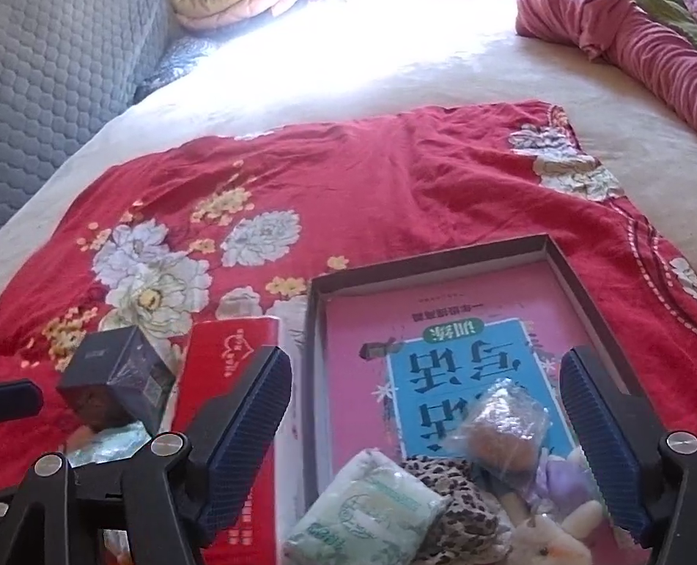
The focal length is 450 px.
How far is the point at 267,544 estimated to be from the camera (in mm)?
196

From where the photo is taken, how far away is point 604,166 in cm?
50.4

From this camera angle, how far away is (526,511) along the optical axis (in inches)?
8.96

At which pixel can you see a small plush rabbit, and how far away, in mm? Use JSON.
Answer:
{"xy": [549, 555], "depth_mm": 189}

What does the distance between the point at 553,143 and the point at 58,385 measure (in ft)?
2.137

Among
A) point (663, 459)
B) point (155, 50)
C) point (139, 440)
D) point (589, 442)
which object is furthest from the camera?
point (155, 50)

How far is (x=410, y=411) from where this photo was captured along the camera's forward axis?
1.045 ft

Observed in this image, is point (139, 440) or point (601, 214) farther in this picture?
point (601, 214)

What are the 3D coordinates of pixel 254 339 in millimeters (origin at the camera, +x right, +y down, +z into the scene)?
(-63, 39, 297)

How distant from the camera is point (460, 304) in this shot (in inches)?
15.08

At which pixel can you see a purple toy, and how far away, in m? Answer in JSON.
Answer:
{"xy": [560, 482], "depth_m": 0.223}

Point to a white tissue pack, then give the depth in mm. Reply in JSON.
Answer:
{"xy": [366, 526], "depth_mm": 194}

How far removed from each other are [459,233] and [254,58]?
3.713 ft

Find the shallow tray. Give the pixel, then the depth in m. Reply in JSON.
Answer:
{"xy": [432, 259], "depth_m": 0.401}

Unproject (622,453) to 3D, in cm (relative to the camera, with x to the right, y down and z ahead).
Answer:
(5.2, 3.6, 7.3)

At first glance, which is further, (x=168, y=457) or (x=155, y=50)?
(x=155, y=50)

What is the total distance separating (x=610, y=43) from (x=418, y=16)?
838mm

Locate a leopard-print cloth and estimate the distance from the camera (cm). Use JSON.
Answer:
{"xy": [457, 522], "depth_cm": 20.6}

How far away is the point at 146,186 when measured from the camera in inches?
27.71

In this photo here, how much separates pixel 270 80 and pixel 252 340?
0.934m

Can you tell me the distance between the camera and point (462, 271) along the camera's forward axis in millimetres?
403

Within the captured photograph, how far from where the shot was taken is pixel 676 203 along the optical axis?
1.358 ft
